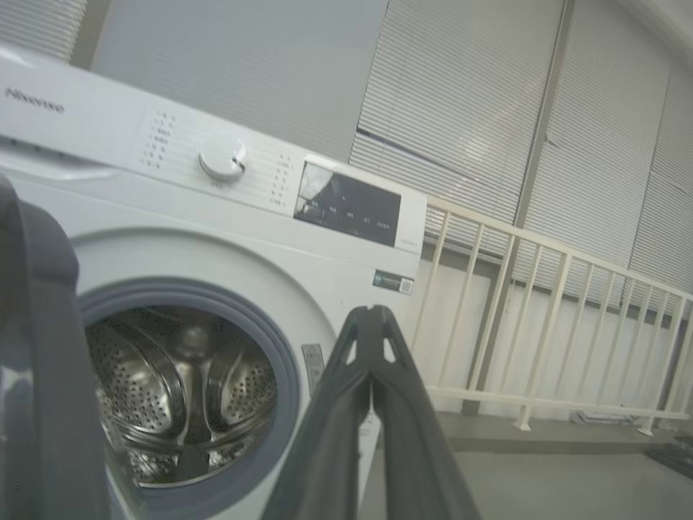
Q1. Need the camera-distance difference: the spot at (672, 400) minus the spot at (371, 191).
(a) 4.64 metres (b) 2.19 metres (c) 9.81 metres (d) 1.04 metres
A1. d

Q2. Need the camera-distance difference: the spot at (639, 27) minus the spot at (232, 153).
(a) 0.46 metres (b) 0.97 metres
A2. b

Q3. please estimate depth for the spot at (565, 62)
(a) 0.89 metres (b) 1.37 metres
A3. b

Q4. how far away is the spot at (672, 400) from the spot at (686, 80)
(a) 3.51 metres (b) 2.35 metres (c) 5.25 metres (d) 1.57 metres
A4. d

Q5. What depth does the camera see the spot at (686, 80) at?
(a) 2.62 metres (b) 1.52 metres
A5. b

